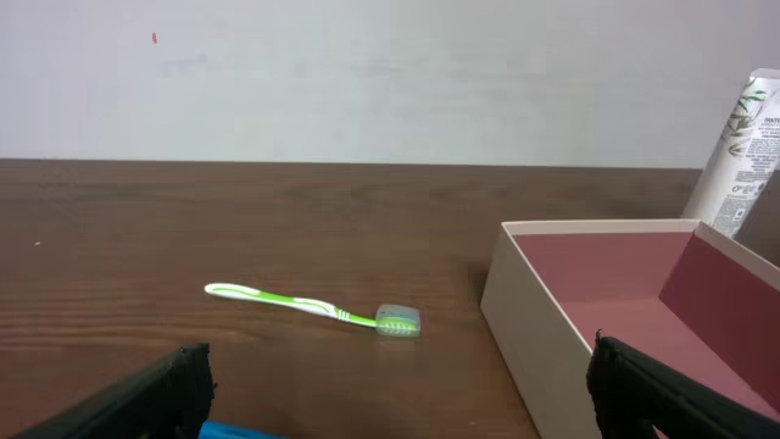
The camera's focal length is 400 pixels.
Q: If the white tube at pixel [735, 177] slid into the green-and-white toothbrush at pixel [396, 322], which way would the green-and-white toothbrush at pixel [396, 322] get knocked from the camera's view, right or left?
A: left
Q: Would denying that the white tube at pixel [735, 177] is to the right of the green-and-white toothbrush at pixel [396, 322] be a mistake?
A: yes
